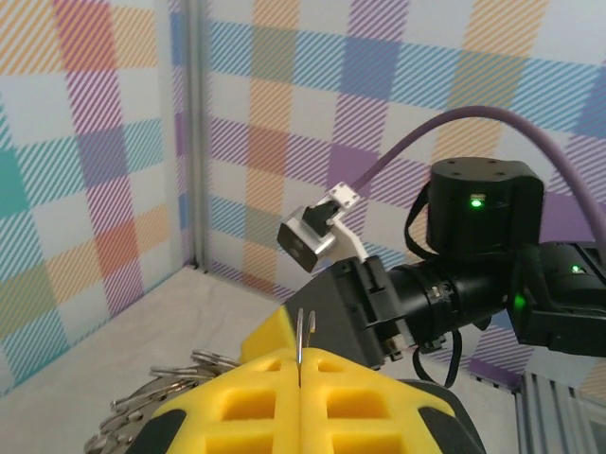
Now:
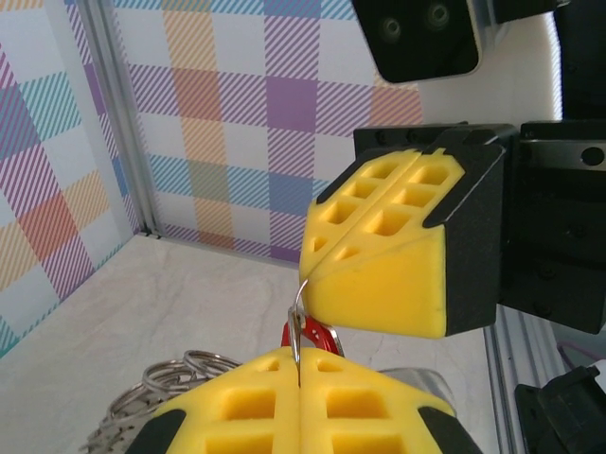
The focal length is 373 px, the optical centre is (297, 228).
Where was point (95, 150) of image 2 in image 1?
[167, 186]
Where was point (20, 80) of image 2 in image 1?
[125, 122]
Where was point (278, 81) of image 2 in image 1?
[342, 149]
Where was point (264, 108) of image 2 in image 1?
[325, 170]
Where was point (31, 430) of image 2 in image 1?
[70, 435]
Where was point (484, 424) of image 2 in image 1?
out of view
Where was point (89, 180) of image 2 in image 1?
[157, 211]
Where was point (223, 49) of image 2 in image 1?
[297, 116]
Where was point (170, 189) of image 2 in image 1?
[224, 230]
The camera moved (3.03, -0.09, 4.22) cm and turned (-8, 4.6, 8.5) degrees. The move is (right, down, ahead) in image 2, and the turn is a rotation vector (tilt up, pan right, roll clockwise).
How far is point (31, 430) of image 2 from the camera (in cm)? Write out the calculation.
Match in image 1: (70, 435)
Lens distortion: small
With the camera's turn undone = (70, 435) rotated by (8, -4.6, -8.5) degrees = (75, 411)
Disparity in x = 75 − 31 = 44 px
Pixels from centre = 75 − 297 = -222 px
Depth = (focal length × move right − pixels from centre × move ahead) / disparity = (373 × 3.03 − (-222) × 4.22) / 44 = (1130.19 − (-936.84)) / 44 = 2067.03 / 44 = 47.0 cm
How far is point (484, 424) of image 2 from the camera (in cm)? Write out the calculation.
Match in image 1: out of view, so can't triangulate
Depth ≈ 48.6 cm
